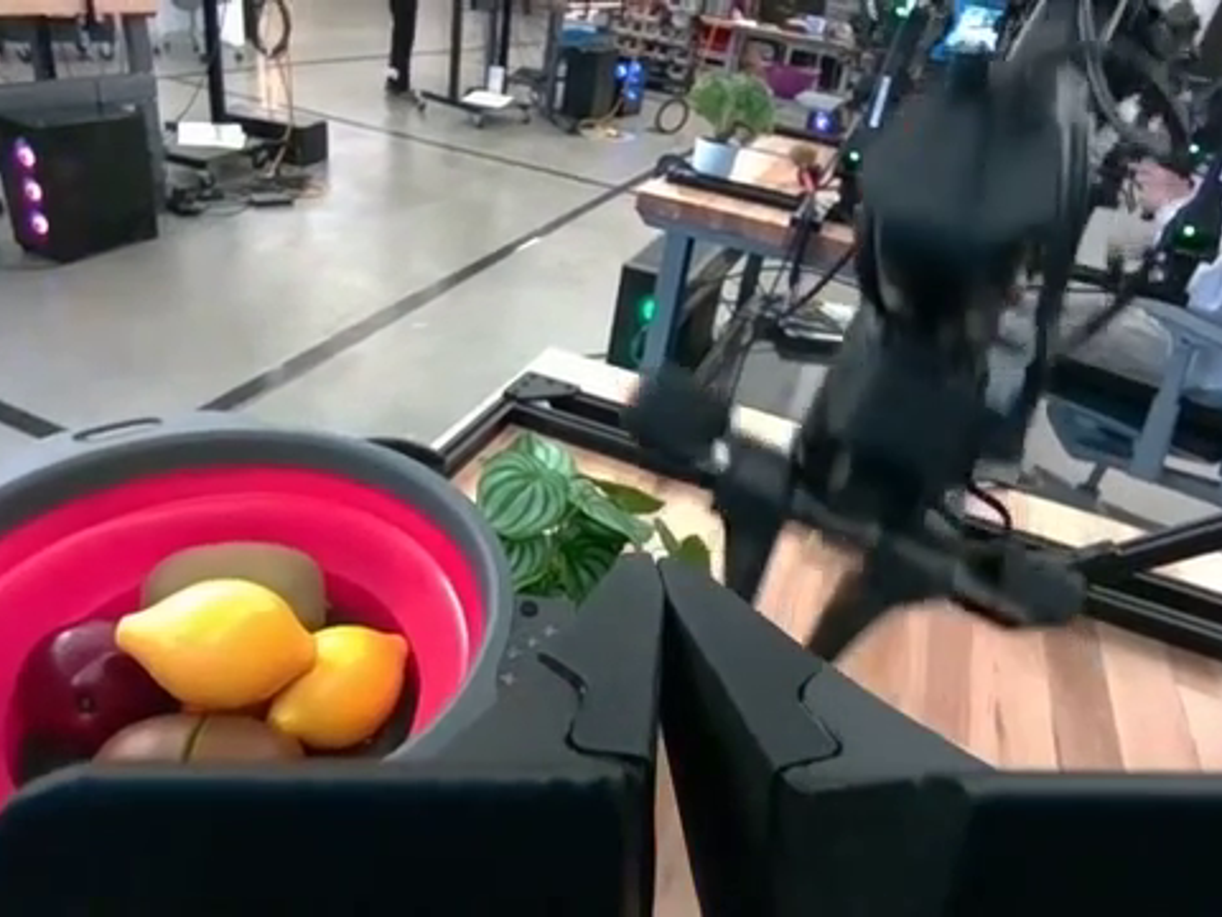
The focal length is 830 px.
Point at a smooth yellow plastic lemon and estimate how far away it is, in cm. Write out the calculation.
Location: (217, 640)
Edge pixels: (180, 592), (259, 701)
Size in the image = sqrt((259 - 180)^2 + (701 - 592)^2) = 135 px
True size: about 4.6 cm
Depth = focal length * true size / size in the image = 830 * 4.6 / 135 = 28.3 cm
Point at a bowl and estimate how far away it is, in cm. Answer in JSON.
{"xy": [26, 564], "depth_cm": 29.7}
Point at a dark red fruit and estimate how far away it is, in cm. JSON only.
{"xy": [87, 691], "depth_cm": 27.4}
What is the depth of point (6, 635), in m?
0.283
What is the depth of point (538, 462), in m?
0.502
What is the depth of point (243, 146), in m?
3.915
